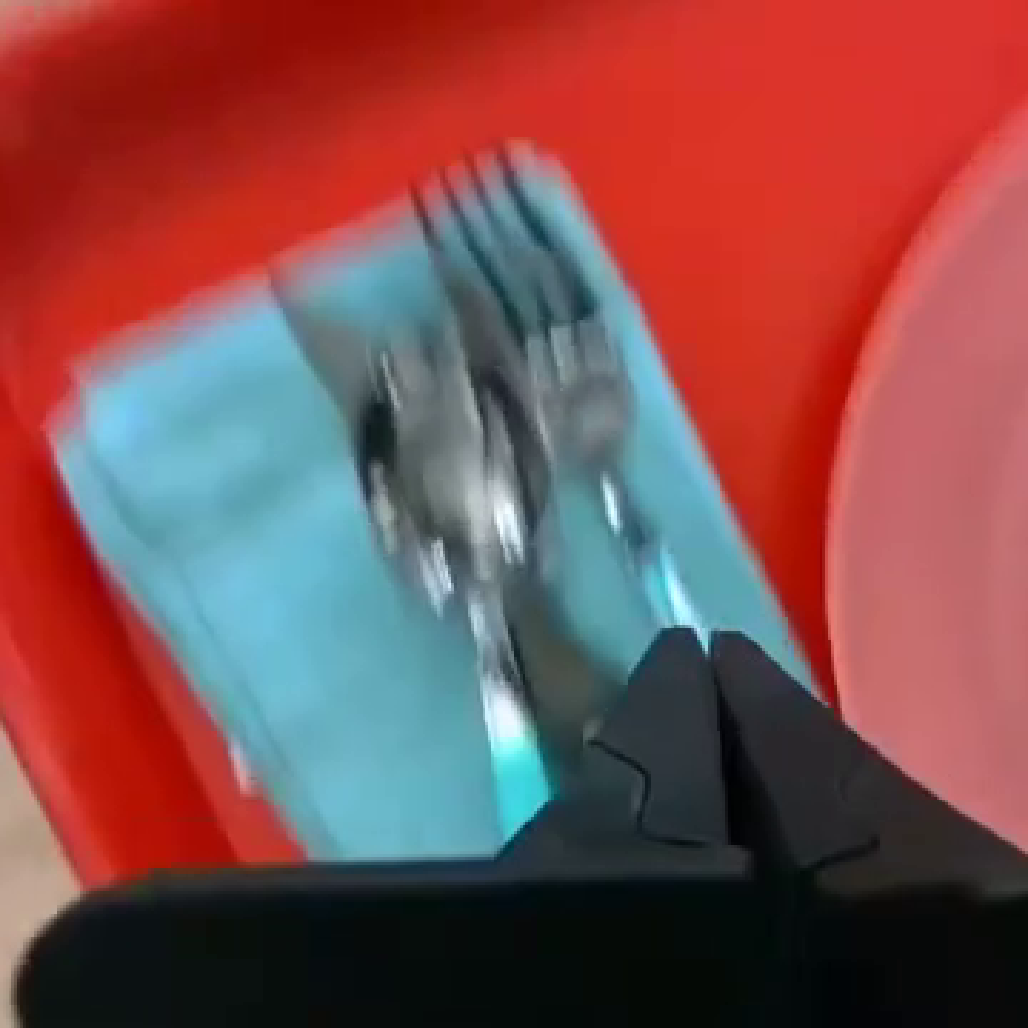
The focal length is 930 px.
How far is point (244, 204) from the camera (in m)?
0.204
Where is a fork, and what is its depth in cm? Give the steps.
Location: (561, 361)
Endpoints: (541, 422), (626, 375)
Span in pixels = sqrt((626 - 541)^2 + (422 - 375)^2) = 97 px
Real span: about 2.2 cm
Distance = focal length * real span / span in pixels = 930 * 2.2 / 97 = 21.1 cm
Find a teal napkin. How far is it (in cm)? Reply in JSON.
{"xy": [201, 438], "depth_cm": 19.9}
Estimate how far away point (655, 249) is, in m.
0.209
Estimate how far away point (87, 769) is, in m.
0.194
